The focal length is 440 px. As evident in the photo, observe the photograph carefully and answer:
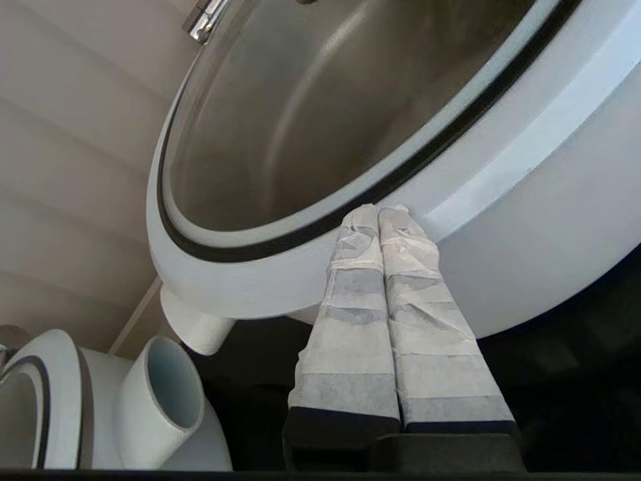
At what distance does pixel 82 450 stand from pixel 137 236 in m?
0.253

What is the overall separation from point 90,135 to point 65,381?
22.5cm

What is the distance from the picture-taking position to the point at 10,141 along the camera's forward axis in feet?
1.231

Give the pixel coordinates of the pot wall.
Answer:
(581, 221)

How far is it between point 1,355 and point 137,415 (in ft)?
0.766

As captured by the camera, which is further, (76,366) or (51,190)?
(51,190)

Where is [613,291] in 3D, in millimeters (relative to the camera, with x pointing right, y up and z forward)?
(136, -24, 193)

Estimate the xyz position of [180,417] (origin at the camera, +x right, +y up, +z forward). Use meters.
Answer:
(-0.090, -0.115, 0.283)

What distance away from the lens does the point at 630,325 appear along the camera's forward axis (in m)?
0.189

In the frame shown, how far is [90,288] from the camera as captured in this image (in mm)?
465

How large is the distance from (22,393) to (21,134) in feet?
0.698

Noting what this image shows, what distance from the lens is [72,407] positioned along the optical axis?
26.4cm

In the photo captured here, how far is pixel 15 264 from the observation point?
0.419 metres

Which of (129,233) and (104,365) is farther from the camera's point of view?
(129,233)

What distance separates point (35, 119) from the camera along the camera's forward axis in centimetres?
37.6

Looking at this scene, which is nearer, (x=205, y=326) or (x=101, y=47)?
(x=205, y=326)

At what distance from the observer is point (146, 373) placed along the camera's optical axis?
0.285 metres

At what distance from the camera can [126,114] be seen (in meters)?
0.408
